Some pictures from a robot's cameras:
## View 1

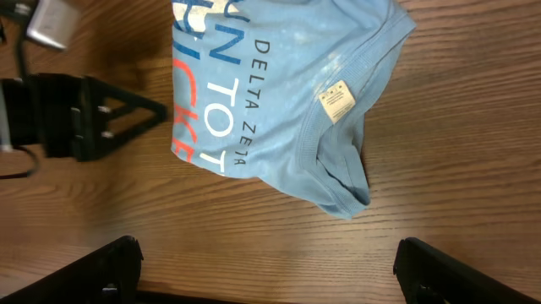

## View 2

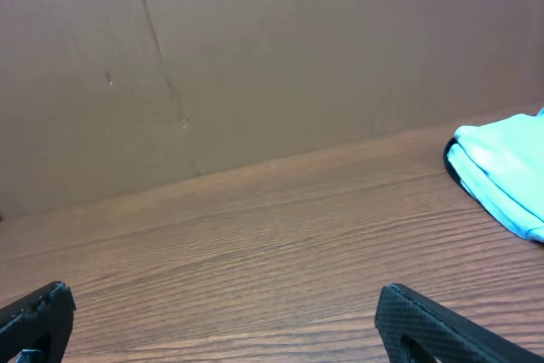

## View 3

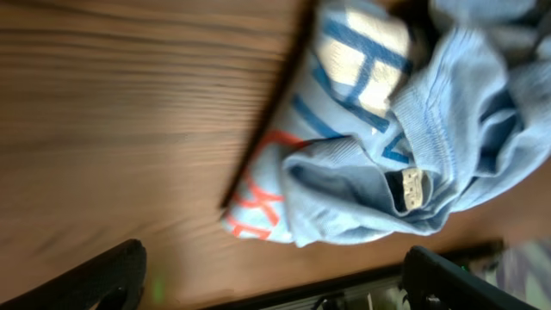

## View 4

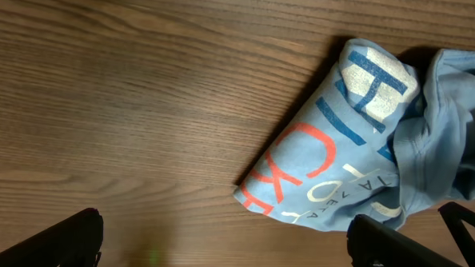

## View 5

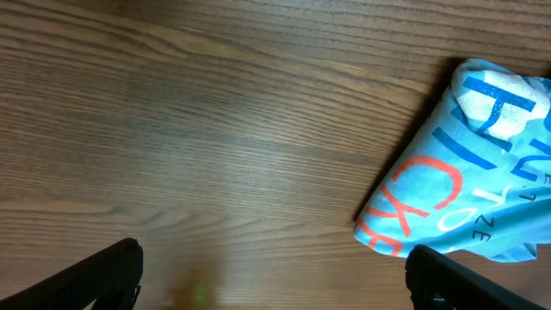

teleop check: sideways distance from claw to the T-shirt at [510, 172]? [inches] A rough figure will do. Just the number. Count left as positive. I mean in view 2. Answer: -13
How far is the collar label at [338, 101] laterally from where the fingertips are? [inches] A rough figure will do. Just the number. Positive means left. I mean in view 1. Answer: -3
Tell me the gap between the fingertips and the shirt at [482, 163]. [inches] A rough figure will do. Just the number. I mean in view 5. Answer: 9
